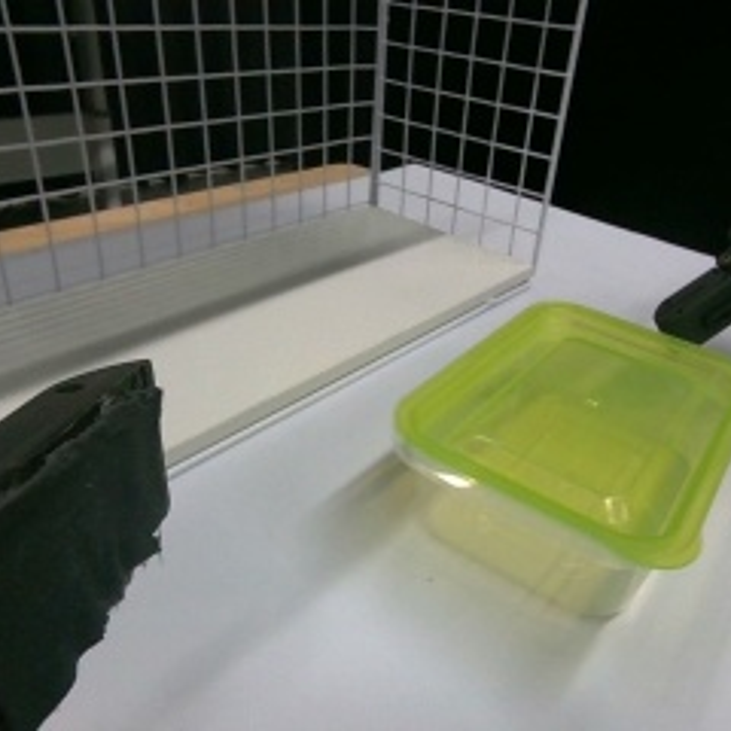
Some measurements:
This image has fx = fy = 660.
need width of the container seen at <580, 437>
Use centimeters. I'd put it at 11.8 centimeters.
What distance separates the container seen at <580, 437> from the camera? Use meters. 0.299 meters, roughly.
